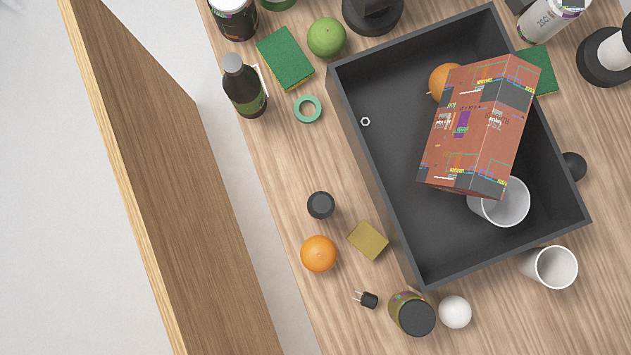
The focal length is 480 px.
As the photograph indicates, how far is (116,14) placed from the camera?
1.80m

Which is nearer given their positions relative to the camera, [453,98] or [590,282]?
[453,98]

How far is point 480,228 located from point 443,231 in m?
0.07

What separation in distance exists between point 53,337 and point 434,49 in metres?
1.60

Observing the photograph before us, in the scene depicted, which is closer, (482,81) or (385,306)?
(482,81)

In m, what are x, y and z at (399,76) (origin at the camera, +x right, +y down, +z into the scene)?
(0.160, -0.192, 0.910)

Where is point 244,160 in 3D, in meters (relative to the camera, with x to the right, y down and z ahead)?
(-0.262, -0.061, 1.757)

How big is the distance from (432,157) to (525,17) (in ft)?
1.12

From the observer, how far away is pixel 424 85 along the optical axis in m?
0.91

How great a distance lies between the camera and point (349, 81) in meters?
0.91

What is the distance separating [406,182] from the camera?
2.922 feet

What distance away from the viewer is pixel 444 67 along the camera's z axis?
846mm

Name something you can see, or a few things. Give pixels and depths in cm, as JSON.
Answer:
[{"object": "cup", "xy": [505, 208], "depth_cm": 85.3}, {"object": "charger", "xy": [367, 300], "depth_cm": 84.4}, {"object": "bottle", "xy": [320, 205], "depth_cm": 74.1}]

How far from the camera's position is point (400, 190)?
88.9 centimetres

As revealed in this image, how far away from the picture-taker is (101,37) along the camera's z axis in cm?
87.5

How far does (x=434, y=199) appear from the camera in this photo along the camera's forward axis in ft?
2.92

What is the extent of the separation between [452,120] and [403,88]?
0.555ft

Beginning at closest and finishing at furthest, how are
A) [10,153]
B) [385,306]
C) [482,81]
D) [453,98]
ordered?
[482,81] → [453,98] → [385,306] → [10,153]
